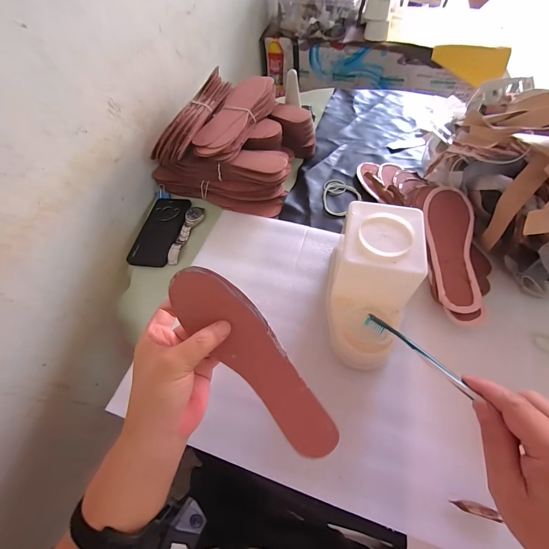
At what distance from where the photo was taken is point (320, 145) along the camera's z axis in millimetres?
645

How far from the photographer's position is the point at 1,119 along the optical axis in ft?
1.07

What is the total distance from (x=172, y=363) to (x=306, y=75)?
1.05 m

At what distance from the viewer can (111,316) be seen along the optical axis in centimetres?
54.9

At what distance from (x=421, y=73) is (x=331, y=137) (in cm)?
48.6

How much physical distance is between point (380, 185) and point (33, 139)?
55.5 centimetres

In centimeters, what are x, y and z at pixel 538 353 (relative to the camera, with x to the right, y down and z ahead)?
(36.5, 10.9, 38.4)

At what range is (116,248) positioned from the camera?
20.60 inches

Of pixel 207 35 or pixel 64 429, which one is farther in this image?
pixel 207 35

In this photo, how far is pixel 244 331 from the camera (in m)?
0.28

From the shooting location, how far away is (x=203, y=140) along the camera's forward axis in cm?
49.5

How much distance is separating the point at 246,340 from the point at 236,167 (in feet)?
1.17

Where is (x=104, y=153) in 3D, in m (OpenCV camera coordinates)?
(-0.283, -0.201, 0.460)

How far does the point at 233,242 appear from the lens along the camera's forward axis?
0.50 metres

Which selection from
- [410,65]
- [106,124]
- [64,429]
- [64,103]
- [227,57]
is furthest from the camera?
[410,65]

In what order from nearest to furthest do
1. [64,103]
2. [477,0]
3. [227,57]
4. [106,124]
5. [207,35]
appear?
1. [64,103]
2. [106,124]
3. [207,35]
4. [227,57]
5. [477,0]

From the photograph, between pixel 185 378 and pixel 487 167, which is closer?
pixel 185 378

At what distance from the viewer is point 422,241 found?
339 mm

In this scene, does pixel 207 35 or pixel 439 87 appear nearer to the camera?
pixel 207 35

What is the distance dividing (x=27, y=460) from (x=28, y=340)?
216 mm

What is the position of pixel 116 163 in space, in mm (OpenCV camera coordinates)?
(-278, -195, 487)

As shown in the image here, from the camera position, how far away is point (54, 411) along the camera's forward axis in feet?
1.59

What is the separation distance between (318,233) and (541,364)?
36.6 cm
